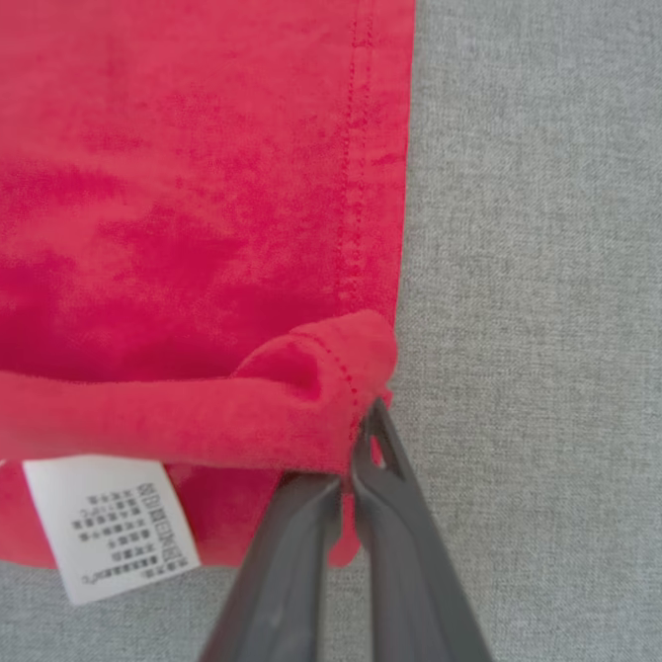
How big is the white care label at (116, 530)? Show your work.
Actual span ≈ 2.7 cm
Edges: (91, 458), (137, 588)
Apparent span = √((137 - 91)² + (588 - 458)²) = 138 px
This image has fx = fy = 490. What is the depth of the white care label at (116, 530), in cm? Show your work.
Depth = focal length × actual span / apparent span = 490 × 2.7 / 138 = 9.6 cm
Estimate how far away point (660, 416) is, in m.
0.144
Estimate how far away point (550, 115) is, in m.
0.148
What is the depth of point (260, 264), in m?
0.131
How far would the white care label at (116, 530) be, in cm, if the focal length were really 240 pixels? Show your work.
Depth = focal length × actual span / apparent span = 240 × 2.7 / 138 = 4.7 cm
